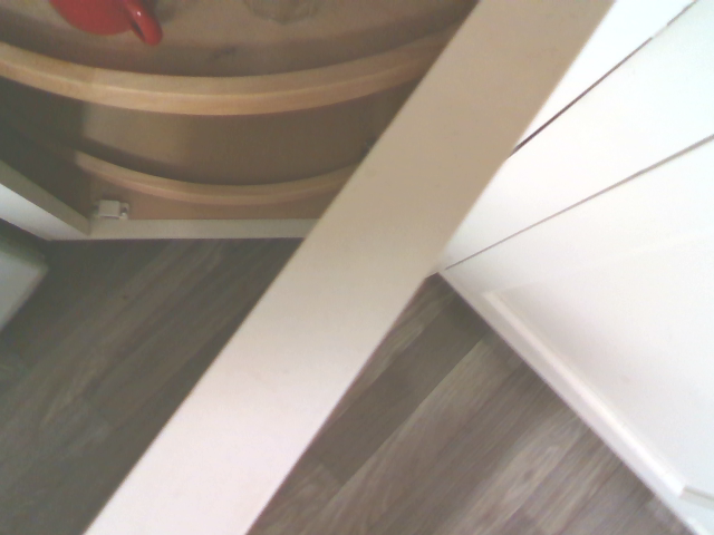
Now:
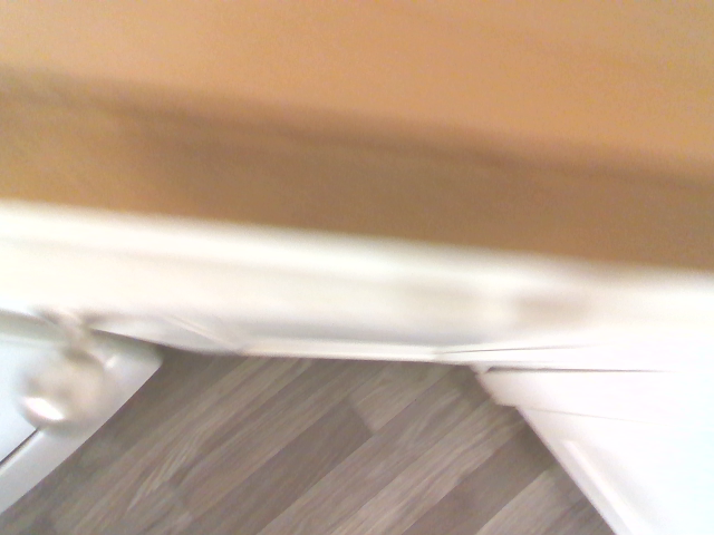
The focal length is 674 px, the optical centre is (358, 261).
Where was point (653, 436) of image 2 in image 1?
[541, 239]
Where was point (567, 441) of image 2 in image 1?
[486, 294]
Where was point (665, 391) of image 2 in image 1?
[531, 168]
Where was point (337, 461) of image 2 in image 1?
hidden
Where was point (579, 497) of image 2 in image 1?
[518, 363]
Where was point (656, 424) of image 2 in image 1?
[539, 220]
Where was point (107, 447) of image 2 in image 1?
[11, 367]
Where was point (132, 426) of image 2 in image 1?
[35, 342]
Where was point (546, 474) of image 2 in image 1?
[481, 343]
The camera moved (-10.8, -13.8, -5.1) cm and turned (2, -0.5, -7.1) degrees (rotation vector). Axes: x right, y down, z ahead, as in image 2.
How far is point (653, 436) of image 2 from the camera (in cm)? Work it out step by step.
Same point in image 1: (541, 239)
Lens distortion: small
Corrected for the turn = (541, 239) rotated by (-2, 0.5, 7.1) degrees = (547, 286)
Disparity in y = 286 - 436 = -150 px
Pixels from centre = 286 - 261 = 25 px
Depth = (focal length × move down - pixels from centre × move ahead) / disparity = (674 × (-13.8) - 25 × (-5.1)) / (-150) = (-9301.2 - (-127.5)) / (-150) = -9173.7 / (-150) = 61.2 cm
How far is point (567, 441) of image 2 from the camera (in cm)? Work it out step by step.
Same point in image 1: (486, 294)
Lens distortion: small
Corrected for the turn = (486, 294) rotated by (-2, 0.5, 7.1) degrees = (486, 334)
Disparity in y = 334 - 441 = -107 px
Pixels from centre = 334 - 261 = 73 px
Depth = (focal length × move down - pixels from centre × move ahead) / disparity = (674 × (-13.8) - 73 × (-5.1)) / (-107) = (-9301.2 - (-372.3)) / (-107) = -8928.9 / (-107) = 83.4 cm
